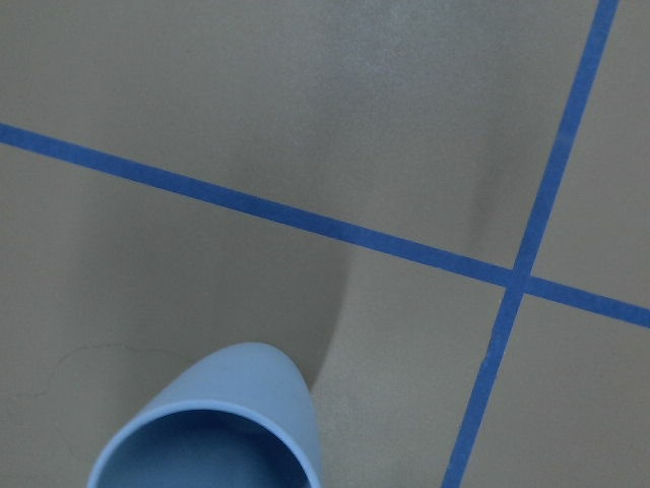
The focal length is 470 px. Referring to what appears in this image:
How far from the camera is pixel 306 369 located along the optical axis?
25.8 centimetres

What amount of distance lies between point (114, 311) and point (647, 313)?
291mm

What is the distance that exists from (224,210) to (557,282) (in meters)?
0.183

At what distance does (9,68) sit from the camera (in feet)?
0.795

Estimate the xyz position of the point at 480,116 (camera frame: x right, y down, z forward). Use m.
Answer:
(0.081, -0.066, 0.245)

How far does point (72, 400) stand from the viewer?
260 millimetres

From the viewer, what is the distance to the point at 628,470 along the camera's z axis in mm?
263

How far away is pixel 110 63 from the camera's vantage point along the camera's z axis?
24.2 centimetres

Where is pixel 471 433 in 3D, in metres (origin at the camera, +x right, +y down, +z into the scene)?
(0.082, 0.107, 0.262)

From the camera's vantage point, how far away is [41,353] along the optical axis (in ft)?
0.844

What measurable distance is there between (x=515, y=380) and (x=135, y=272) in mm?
216

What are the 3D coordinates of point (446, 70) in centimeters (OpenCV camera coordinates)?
(6.3, -8.9, 24.3)

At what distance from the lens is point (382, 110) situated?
0.803 ft

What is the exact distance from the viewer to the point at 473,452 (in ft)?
0.862

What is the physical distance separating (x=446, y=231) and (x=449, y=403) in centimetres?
9.6

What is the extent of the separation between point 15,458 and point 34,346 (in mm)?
67

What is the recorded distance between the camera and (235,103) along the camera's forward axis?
0.244m

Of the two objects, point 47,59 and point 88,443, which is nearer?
point 47,59

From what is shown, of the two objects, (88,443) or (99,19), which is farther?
(88,443)

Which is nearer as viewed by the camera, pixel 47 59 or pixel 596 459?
pixel 47 59

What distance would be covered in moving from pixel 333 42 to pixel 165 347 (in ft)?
0.610
